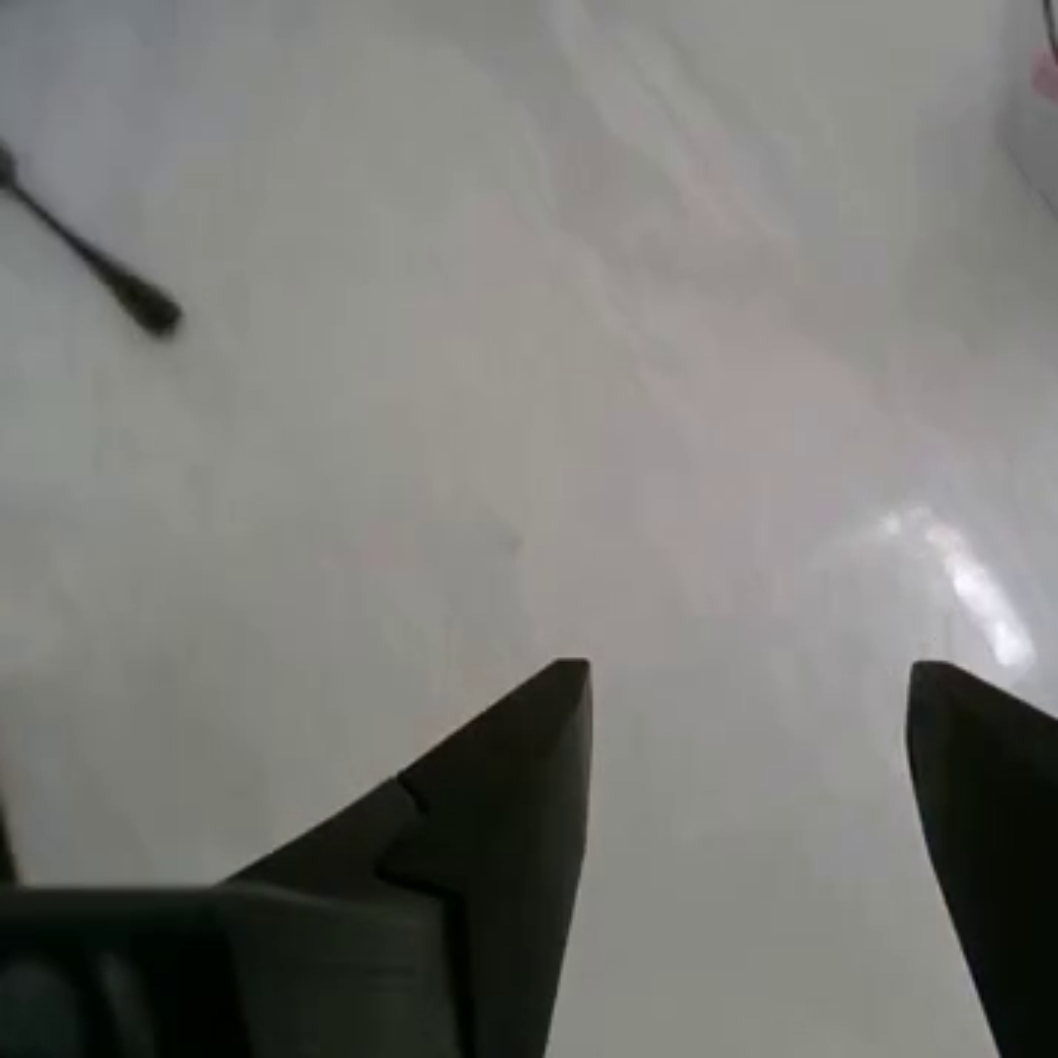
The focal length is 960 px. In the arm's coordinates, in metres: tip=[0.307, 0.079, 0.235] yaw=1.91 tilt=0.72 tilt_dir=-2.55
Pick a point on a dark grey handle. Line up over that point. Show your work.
Dark grey handle: pixel (149, 300)
Spot straight below the gripper: (846, 816)
Offset right in the image: about -0.300 m
Offset up in the image: about 0.229 m
Image right, in the arm's axes = (cos(yaw), sin(yaw)) = (cos(1.91), sin(1.91)) = (-0.333, 0.943)
Image up, in the arm's axes = (-sin(yaw), cos(yaw)) = (-0.943, -0.333)
Move = offset right * image right + offset up * image up = -0.300 * (-0.333, 0.943) + 0.229 * (-0.943, -0.333) = (-0.116, -0.359) m
Target = tip + move = (0.307, 0.079) + (-0.116, -0.359) = (0.191, -0.280) m
Distance to move = sqrt((-0.116)^2 + (-0.359)^2) = 0.377 m
Lined up before the move (within 0.02 m)? 0.377 >= 0.02, so no
